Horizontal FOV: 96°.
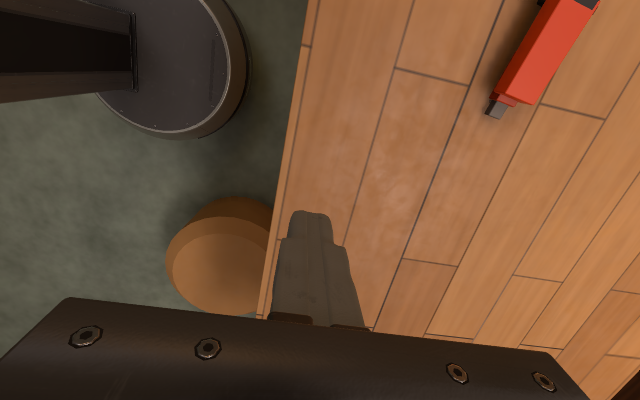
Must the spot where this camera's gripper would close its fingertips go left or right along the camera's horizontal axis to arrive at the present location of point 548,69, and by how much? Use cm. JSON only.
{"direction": "right", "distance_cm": 30.9}

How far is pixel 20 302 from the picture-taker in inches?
62.80

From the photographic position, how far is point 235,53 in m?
0.95

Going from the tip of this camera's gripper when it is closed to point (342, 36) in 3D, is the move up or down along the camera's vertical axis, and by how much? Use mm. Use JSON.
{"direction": "up", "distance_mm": 238}

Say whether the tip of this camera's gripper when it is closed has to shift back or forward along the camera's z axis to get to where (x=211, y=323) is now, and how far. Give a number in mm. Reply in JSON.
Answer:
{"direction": "back", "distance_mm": 94}

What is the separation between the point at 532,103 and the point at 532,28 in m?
0.10

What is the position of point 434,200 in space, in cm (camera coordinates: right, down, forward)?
(20.1, 0.1, 50.4)

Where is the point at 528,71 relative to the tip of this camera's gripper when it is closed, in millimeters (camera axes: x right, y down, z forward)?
(282, -185, 229)

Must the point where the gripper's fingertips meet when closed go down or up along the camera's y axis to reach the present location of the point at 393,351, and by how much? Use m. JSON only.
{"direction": "down", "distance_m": 0.017}

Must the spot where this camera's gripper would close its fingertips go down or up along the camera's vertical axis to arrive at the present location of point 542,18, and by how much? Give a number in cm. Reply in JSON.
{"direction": "up", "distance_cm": 24.5}

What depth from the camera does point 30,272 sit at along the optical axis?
59.79 inches

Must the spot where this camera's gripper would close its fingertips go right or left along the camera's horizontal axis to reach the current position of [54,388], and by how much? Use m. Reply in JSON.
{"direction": "left", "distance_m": 0.033}

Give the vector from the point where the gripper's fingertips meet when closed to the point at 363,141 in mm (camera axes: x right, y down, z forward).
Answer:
(75, -107, 302)

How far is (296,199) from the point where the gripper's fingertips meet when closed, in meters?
0.34

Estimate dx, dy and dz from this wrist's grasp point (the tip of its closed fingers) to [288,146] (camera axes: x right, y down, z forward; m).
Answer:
(-0.043, -0.099, 0.299)

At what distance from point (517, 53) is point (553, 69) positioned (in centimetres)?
5.0

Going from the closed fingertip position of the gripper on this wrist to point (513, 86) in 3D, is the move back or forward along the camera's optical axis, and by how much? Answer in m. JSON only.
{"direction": "forward", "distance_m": 0.237}

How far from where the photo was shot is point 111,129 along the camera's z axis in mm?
1244

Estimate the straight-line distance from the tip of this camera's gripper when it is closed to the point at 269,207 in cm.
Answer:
131.2

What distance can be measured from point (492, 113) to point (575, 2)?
5.77 inches
